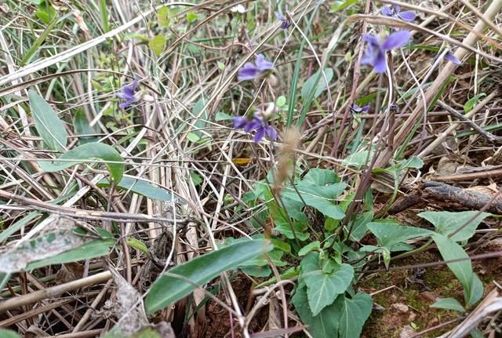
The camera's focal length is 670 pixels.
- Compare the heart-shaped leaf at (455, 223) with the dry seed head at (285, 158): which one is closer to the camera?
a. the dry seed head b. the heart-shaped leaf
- a
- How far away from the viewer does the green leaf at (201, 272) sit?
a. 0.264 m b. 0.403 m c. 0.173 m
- a
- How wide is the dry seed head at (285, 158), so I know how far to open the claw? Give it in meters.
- 0.006 m
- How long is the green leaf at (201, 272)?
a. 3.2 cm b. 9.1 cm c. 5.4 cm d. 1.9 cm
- c
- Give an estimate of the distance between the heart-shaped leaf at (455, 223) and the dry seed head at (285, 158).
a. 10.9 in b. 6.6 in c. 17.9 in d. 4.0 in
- d
